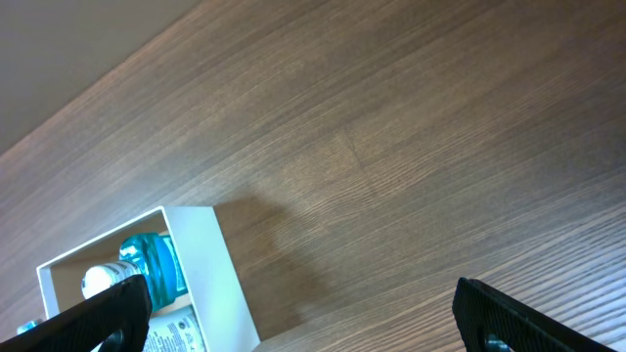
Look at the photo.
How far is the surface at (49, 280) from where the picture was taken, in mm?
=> I'd estimate 370 millimetres.
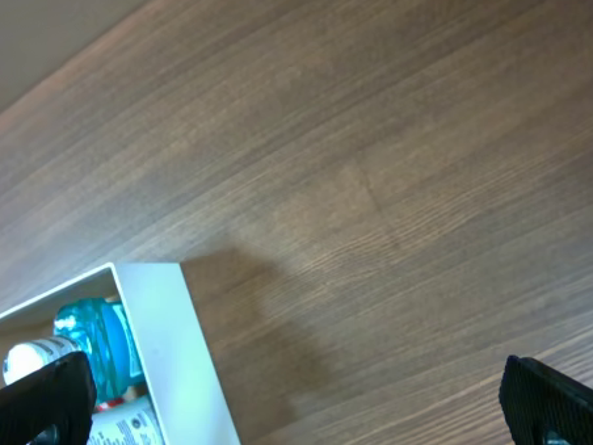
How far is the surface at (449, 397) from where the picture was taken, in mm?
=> I'd estimate 355 millimetres.
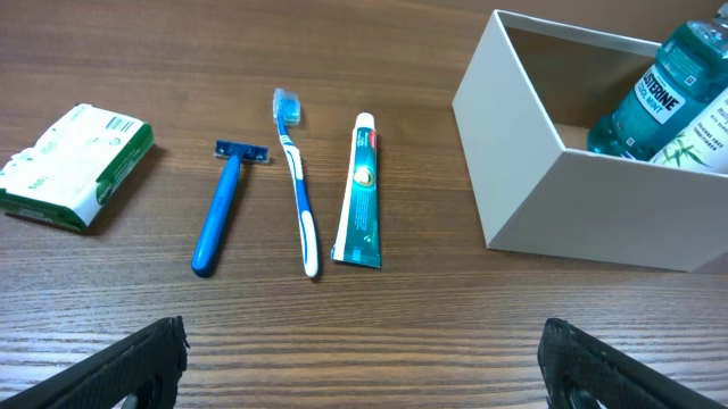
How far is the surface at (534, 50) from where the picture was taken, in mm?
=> I'd estimate 349 millimetres.
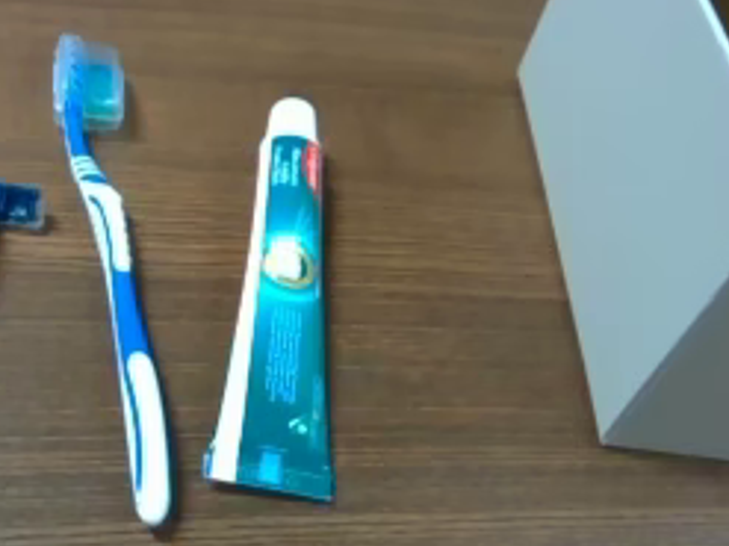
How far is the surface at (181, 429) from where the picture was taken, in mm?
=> I'd estimate 257 millimetres.
